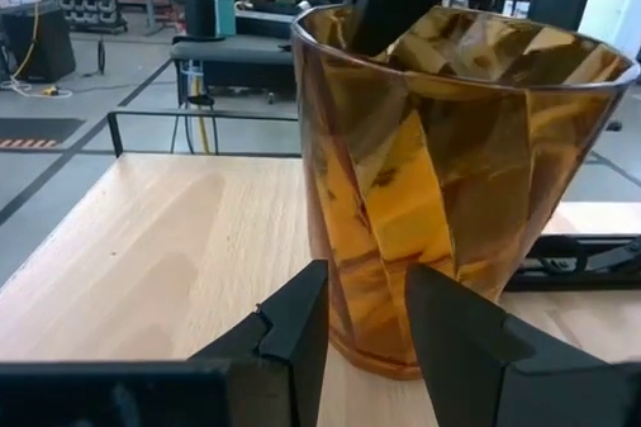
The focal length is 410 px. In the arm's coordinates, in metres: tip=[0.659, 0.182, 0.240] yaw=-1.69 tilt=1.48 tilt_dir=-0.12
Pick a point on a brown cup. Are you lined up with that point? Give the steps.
Brown cup: pixel (455, 176)
Going straight down, the gripper lands at: (369, 277)
Gap right in the picture ~ 0.019 m
Gap up in the picture ~ 0.000 m
Picture right, in the arm's axes = (cos(yaw), sin(yaw)) = (cos(-1.69), sin(-1.69)) = (-0.119, -0.993)
Picture up, in the arm's axes = (-sin(yaw), cos(yaw)) = (0.993, -0.119)
Move = gap right * picture right + gap up * picture up = 0.019 * (-0.119, -0.993) + 0.000 * (0.993, -0.119) = (-0.002, -0.019) m
Goal = tip + move = (0.659, 0.182) + (-0.002, -0.019) = (0.657, 0.163) m
Length of the move = sqrt((-0.002)**2 + (-0.019)**2) = 0.019 m
Lined up (within 0.02 m)? 0.019 < 0.02, so yes
